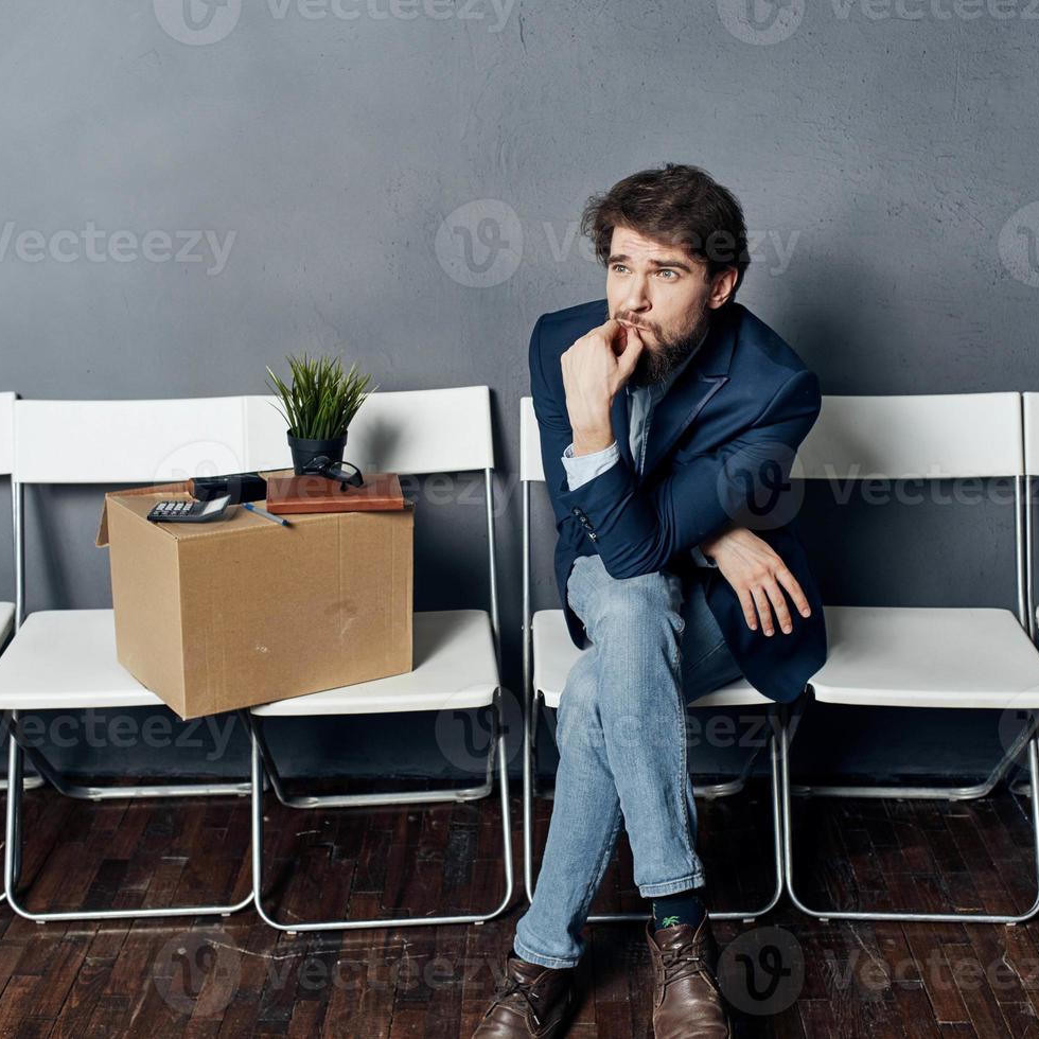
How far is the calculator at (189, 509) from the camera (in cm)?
233.6
